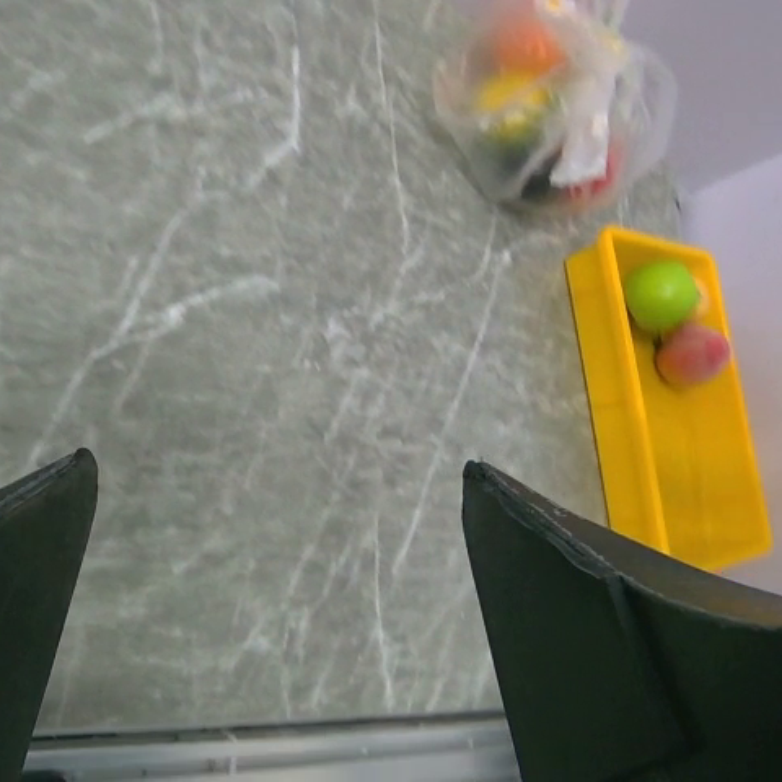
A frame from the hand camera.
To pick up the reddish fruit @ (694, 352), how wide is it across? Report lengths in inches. Around 3.1in across.
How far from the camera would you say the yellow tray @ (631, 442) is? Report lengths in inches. Maybe 25.4in.
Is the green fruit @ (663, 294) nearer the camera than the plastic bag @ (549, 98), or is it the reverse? The plastic bag is nearer the lens.
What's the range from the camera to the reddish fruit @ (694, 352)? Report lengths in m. It's about 0.737m away.
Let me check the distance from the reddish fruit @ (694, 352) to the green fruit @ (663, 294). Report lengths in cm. They're about 8.9cm apart.
